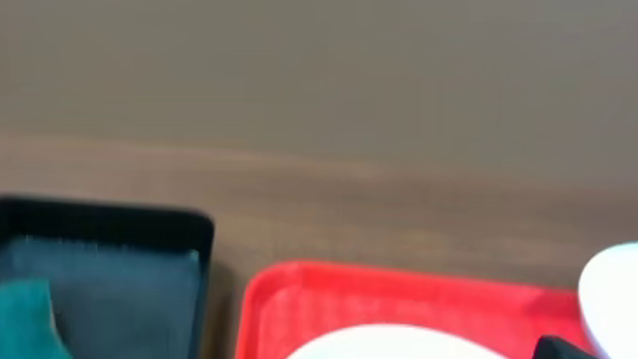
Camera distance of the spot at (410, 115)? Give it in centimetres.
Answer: 62.7
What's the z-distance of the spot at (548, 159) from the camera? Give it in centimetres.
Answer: 66.4
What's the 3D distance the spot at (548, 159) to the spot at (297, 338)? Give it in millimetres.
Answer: 412
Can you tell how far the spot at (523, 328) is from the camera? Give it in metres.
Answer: 0.424
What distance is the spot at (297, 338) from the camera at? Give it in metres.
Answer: 0.378
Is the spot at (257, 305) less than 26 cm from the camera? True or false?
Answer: False
